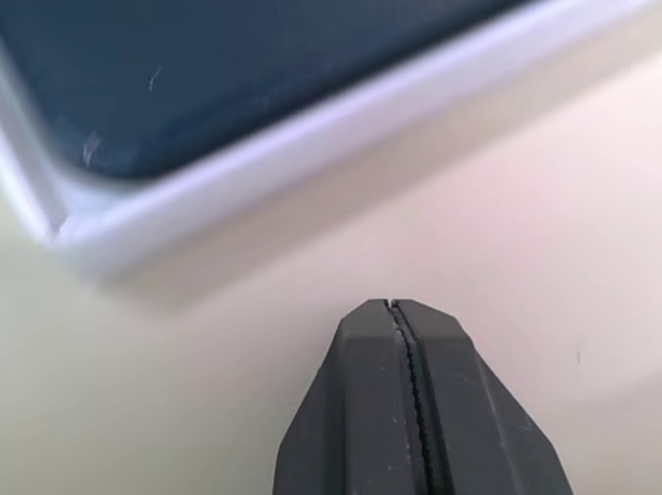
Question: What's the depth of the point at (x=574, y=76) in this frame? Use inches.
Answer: 4.7 inches.

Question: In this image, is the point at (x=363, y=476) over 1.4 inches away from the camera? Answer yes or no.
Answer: Yes.

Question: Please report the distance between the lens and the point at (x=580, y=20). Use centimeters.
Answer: 11.5 centimeters.

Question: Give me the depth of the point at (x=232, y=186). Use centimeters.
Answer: 9.8 centimeters.

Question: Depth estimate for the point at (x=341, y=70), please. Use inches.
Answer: 3.8 inches.

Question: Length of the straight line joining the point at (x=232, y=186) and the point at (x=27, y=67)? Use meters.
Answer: 0.036 meters.

